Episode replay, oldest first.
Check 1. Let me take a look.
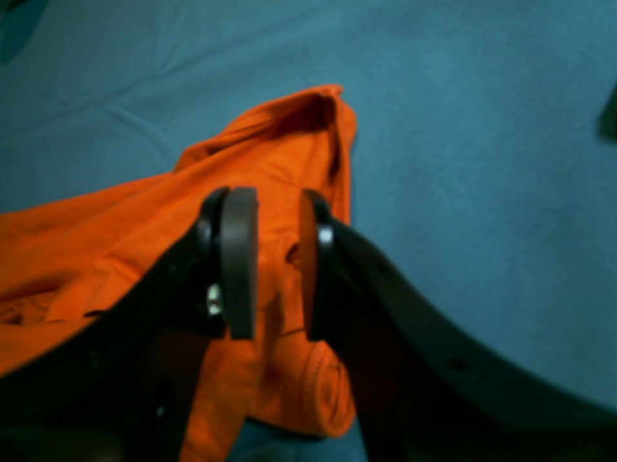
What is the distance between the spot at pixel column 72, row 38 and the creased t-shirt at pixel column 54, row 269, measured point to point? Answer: 23.6 centimeters.
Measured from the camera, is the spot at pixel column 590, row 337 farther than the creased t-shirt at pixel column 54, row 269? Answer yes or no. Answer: No.
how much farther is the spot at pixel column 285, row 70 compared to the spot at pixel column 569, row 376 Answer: 7.5 centimeters.
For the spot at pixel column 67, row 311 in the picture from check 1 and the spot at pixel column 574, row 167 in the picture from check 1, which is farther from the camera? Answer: The spot at pixel column 67, row 311 in the picture from check 1.
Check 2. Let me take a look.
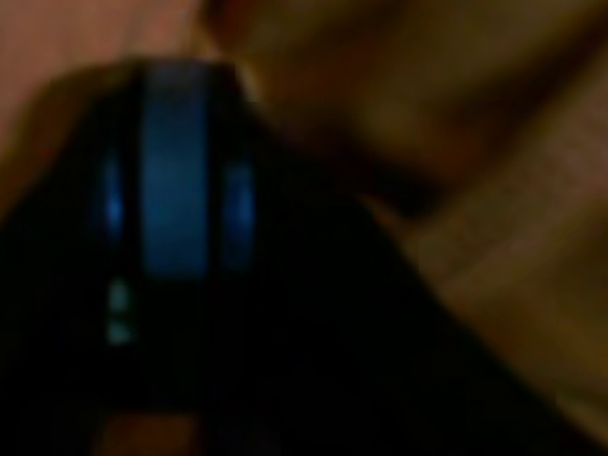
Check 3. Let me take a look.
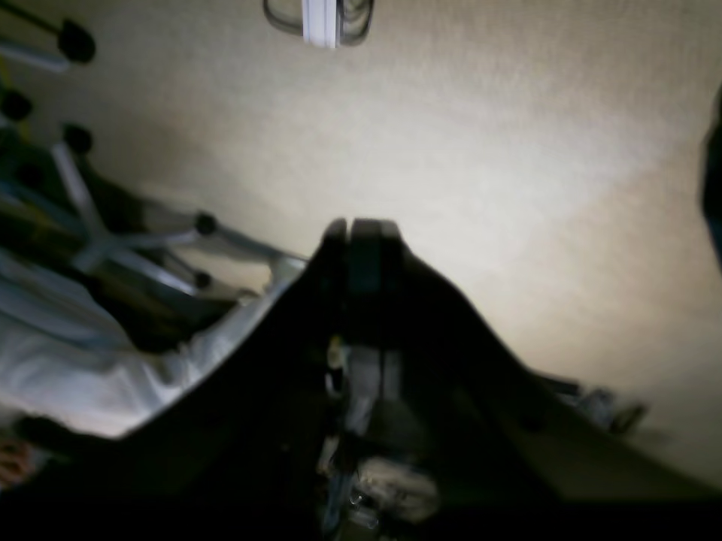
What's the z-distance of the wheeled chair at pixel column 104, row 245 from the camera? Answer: 138.3 centimeters.
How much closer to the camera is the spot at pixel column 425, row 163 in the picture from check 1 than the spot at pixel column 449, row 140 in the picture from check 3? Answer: 65.1 centimeters.
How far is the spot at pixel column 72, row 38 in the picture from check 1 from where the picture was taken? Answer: 30.7 centimeters.
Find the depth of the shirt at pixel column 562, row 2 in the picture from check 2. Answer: 11.3 centimeters.
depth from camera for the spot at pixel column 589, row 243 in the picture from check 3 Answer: 90.0 centimeters.
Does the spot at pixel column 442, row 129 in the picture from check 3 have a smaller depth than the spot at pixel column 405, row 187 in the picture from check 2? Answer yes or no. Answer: No.
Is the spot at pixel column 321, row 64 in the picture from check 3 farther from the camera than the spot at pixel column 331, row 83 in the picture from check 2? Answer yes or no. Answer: Yes.
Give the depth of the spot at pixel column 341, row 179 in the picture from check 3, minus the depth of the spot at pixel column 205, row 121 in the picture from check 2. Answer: 88.8 centimeters.
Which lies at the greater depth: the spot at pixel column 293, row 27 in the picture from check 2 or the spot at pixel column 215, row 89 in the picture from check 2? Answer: The spot at pixel column 293, row 27 in the picture from check 2.
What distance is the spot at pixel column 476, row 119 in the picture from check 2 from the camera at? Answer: 11.8 centimeters.
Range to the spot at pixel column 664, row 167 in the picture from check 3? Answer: 73.5 centimeters.
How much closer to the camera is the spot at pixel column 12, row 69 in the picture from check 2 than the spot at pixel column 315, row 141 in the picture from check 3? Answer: 80.7 centimeters.
